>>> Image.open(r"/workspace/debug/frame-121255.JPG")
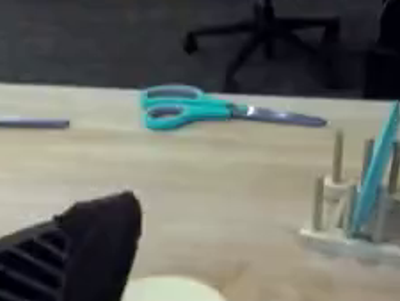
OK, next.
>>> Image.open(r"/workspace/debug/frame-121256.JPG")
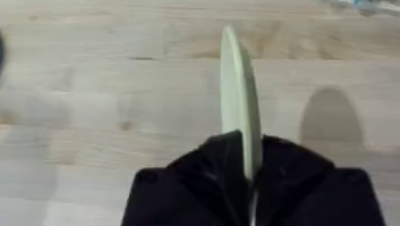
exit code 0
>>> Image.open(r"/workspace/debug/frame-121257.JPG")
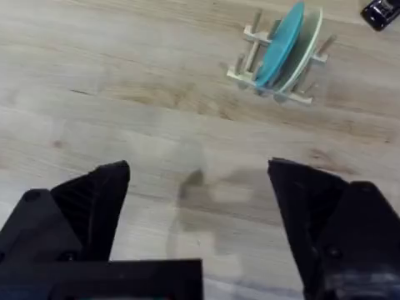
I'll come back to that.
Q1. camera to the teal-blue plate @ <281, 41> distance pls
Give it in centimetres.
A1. around 37cm

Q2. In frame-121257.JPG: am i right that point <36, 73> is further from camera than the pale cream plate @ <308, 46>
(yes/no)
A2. yes

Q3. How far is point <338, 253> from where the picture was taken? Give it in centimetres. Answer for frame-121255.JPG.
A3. around 53cm

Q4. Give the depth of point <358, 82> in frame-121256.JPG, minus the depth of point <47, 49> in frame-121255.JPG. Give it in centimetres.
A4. -251cm

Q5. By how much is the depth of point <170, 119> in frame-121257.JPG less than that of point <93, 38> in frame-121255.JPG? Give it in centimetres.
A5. 254cm

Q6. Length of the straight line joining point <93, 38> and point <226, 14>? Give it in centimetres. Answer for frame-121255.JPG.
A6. around 62cm

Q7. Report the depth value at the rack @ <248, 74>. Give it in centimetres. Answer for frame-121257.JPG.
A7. around 44cm

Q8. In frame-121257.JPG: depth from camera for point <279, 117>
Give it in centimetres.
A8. around 45cm

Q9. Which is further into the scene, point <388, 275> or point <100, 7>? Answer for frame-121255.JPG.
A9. point <100, 7>

